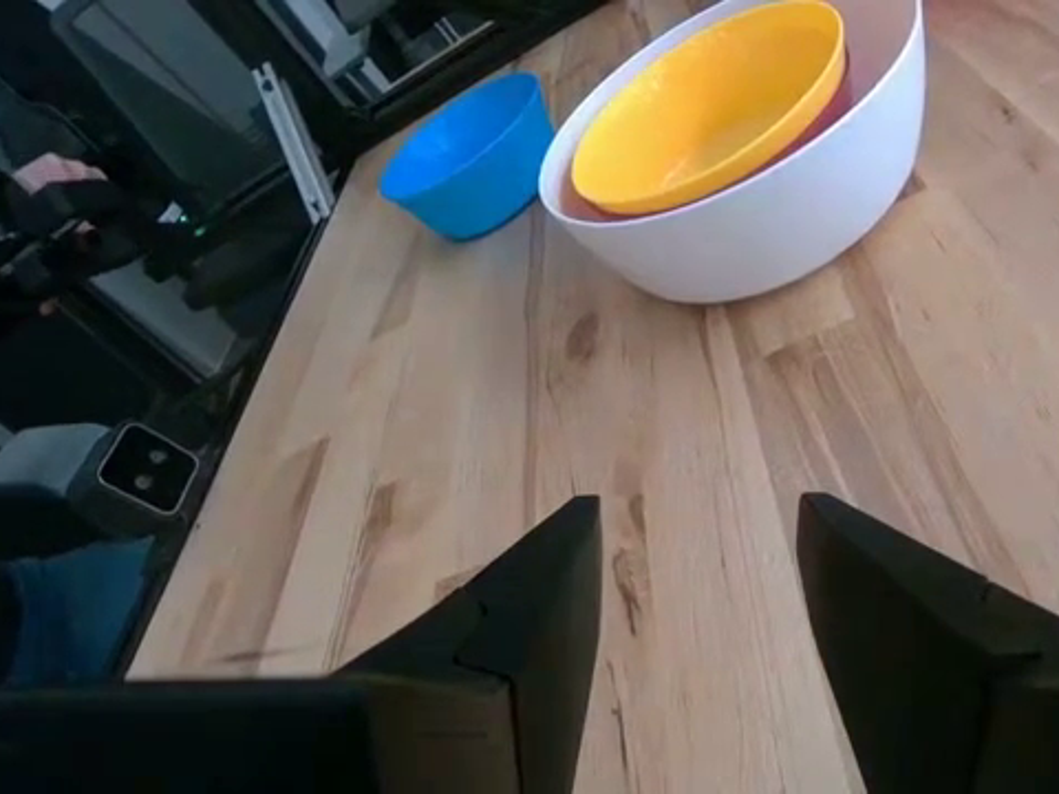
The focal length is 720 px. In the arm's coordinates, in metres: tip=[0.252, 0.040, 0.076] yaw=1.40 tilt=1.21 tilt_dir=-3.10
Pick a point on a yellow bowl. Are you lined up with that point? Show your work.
Yellow bowl: pixel (709, 100)
Where the gripper would land if lowered straight down: (879, 733)
Gap right in the picture ≈ 0.000 m
Gap up in the picture ≈ 0.273 m
Picture right, in the arm's axes = (cos(yaw), sin(yaw)) = (cos(1.40), sin(1.40)) = (0.170, 0.985)
Picture up, in the arm's axes = (-sin(yaw), cos(yaw)) = (-0.985, 0.170)
Move = gap right × picture right + gap up × picture up = 0.000 × (0.170, 0.985) + 0.273 × (-0.985, 0.170) = (-0.269, 0.046) m
Target = tip + move = (0.252, 0.040) + (-0.269, 0.046) = (-0.017, 0.086) m
Distance to move = √((-0.269)² + 0.046²) = 0.273 m
Lined up (within 0.02 m)? 0.273 ≥ 0.02, so no
